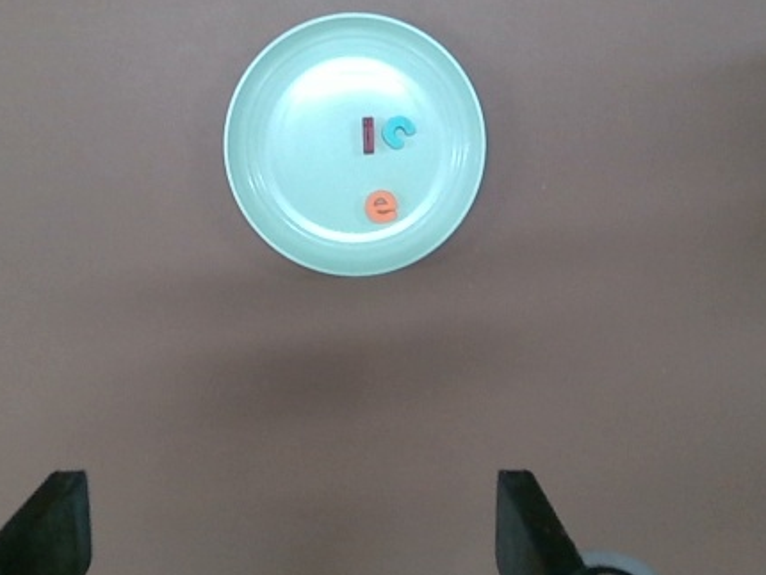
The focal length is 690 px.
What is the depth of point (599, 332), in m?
0.56
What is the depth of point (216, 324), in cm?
56.6
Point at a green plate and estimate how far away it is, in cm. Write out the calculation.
Position in the image: (282, 209)
Edge pixels: (354, 13), (354, 276)
Size in the image = 276 - 13 = 263 px
True size ≈ 19.8 cm
Depth = focal length * true size / size in the image = 690 * 19.8 / 263 = 51.9 cm
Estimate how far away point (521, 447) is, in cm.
57.9
